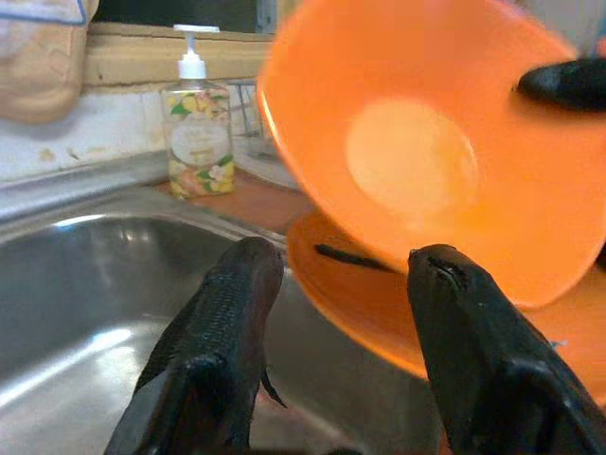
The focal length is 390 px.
Straight-line distance, the surface at (105, 39) to the surface at (333, 145): 39 cm.
The camera is separated from the surface at (535, 178) by 23 cm.
Comparing the surface at (105, 39) with the surface at (333, 145), the object at greater depth is the surface at (105, 39).
The distance of the surface at (435, 167) from the surface at (352, 122) is about 6 cm.
The distance from the camera to the surface at (106, 359) comes out to 39 cm.
Along the camera's viewing axis, the surface at (435, 167) is 24 cm out.
In this image, the depth of the surface at (352, 122) is roughly 23 cm.
The straight-line distance between the surface at (106, 359) and the surface at (224, 172) is 24 cm.
